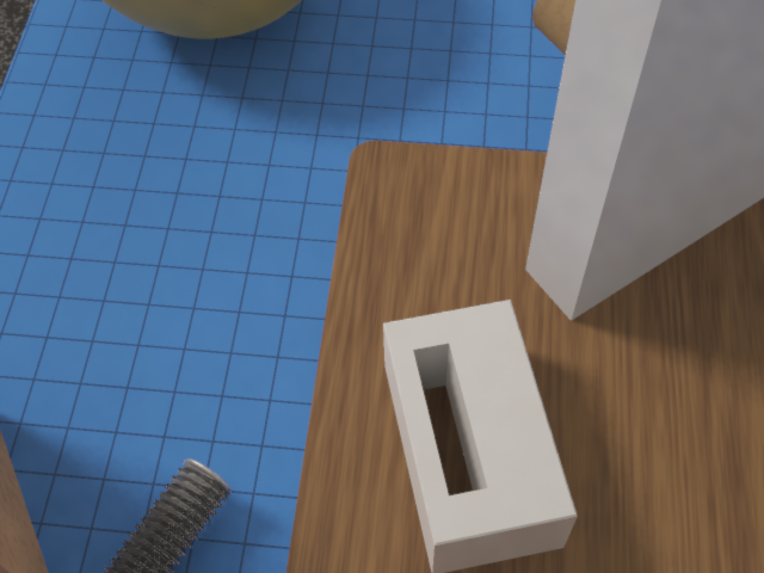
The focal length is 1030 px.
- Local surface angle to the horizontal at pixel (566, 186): 90°
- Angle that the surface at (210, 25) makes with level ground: 66°
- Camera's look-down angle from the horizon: 59°
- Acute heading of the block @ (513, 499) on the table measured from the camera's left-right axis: 79°
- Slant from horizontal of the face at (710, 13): 90°
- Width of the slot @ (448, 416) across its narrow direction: 0.010 m
